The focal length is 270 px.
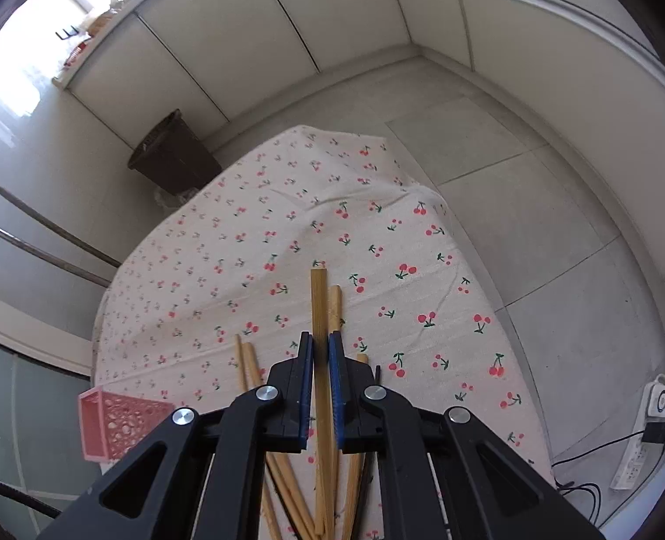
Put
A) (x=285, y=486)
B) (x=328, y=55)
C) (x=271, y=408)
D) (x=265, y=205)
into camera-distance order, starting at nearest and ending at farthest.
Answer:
1. (x=271, y=408)
2. (x=285, y=486)
3. (x=265, y=205)
4. (x=328, y=55)

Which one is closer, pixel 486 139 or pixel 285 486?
pixel 285 486

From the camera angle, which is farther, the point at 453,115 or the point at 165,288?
the point at 453,115

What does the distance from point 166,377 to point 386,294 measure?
0.890ft

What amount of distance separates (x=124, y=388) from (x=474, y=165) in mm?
804

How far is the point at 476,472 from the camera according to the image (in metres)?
0.045

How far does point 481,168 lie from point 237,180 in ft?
1.699

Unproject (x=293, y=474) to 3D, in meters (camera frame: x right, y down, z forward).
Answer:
(-0.030, 0.166, 0.171)

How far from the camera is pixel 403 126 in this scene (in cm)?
66.0

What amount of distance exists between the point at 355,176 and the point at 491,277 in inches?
12.73

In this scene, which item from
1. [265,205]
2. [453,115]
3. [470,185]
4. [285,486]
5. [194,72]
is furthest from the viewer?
[194,72]

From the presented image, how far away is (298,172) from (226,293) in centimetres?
16.2

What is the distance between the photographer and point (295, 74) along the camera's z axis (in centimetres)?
80.5

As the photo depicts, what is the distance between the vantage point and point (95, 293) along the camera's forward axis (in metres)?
0.514

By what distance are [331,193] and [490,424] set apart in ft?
0.819

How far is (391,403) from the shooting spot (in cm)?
7.5

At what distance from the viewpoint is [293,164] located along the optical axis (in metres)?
0.316

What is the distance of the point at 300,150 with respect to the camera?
320mm

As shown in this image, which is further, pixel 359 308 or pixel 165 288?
pixel 165 288

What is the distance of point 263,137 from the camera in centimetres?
89.3

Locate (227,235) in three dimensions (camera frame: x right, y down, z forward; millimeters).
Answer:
(-126, -43, 306)

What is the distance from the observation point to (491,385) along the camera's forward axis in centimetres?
15.2

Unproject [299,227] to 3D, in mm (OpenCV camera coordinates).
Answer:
(-33, -42, 263)
